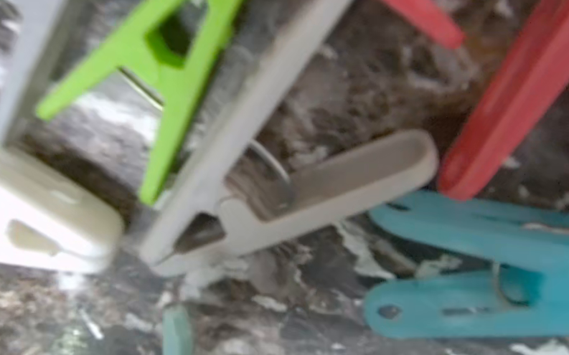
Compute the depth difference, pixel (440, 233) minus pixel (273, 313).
-26 millimetres
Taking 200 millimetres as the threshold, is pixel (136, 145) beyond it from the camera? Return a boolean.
false
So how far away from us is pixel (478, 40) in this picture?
87 millimetres
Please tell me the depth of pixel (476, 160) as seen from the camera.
84 millimetres
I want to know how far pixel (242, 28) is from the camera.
88 millimetres
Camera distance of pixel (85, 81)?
84 millimetres
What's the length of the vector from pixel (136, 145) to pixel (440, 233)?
61 millimetres
